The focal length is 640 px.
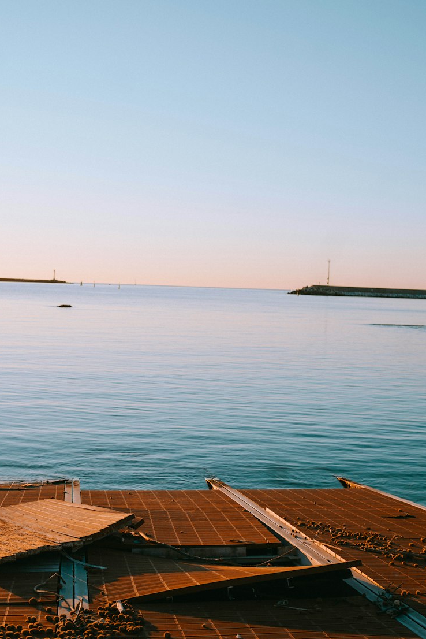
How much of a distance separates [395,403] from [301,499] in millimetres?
19829

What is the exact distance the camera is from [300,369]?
1643 inches

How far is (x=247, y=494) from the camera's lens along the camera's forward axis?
512 inches

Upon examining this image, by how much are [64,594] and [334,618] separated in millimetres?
3111

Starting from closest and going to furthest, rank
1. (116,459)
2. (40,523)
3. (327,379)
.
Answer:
(40,523) → (116,459) → (327,379)

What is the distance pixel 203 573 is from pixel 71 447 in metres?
14.4

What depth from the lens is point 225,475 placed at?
1893 centimetres

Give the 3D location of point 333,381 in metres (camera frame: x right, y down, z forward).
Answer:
(7.03, 3.66, 37.39)

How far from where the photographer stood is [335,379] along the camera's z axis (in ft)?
125

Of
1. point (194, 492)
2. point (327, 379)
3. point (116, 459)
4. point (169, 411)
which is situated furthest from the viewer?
point (327, 379)

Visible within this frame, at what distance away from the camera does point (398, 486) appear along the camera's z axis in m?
18.6

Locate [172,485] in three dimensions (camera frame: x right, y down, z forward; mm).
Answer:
(-1128, 4666, 17800)

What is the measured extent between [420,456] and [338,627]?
16208 millimetres

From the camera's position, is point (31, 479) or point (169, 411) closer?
point (31, 479)

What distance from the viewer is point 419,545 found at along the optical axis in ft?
32.8

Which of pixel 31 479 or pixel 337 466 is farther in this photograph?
pixel 337 466

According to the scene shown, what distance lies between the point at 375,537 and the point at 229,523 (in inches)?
92.9

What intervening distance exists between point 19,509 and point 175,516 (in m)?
2.60

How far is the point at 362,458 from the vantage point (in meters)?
21.4

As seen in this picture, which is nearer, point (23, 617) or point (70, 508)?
point (23, 617)

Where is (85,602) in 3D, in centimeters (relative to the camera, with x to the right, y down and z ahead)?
(-144, 320, 704)

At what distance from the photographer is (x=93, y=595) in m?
7.27

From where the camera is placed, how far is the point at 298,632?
6715 millimetres
